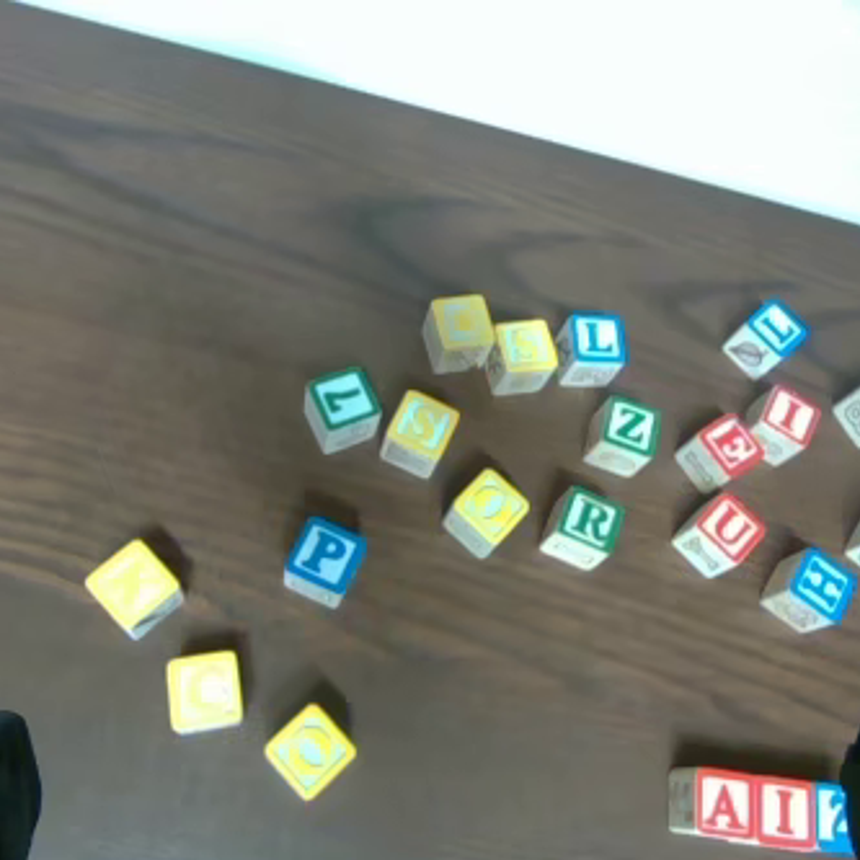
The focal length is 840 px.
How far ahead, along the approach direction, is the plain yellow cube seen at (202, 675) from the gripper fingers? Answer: 21.6 cm in the pointing direction.
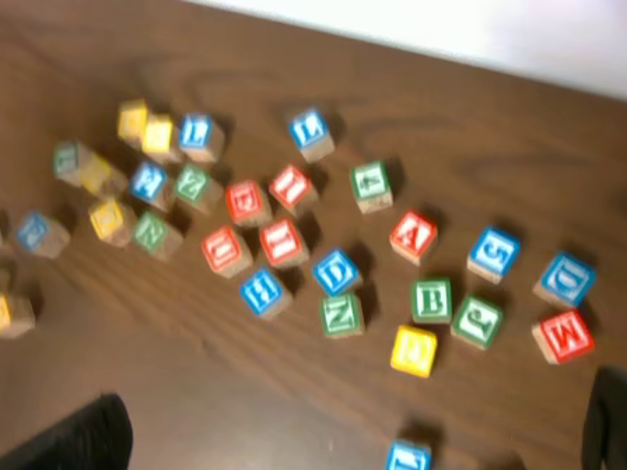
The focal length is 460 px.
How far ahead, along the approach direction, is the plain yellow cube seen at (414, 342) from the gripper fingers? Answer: 21.8 cm in the pointing direction.
